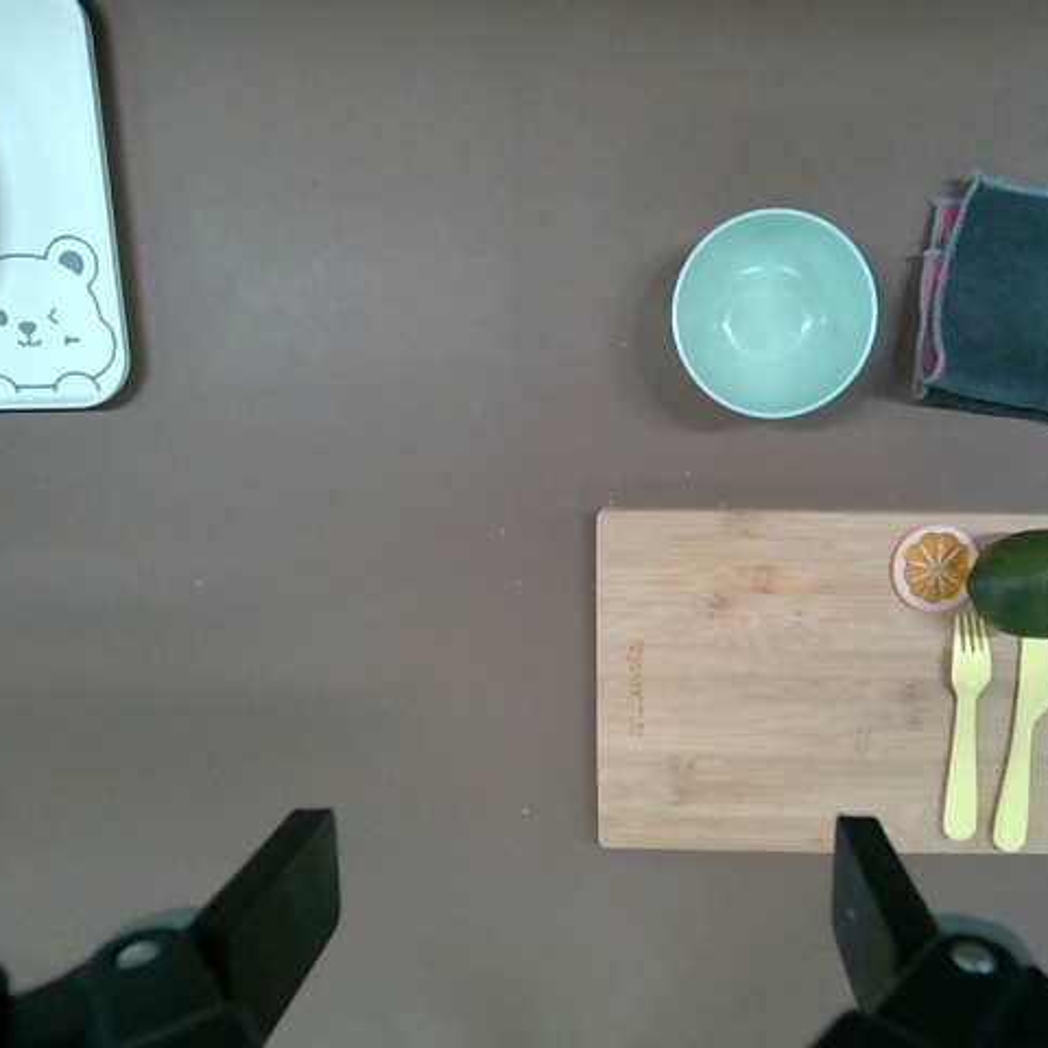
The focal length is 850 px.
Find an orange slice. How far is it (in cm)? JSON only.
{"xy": [933, 562], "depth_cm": 54.8}
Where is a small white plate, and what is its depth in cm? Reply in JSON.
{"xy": [36, 311], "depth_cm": 55.8}
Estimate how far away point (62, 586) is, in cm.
59.1
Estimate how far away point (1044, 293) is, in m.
0.519
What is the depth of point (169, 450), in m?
0.574
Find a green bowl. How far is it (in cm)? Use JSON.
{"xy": [778, 289], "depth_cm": 53.0}
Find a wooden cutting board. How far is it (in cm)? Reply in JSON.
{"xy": [778, 699], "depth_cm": 57.1}
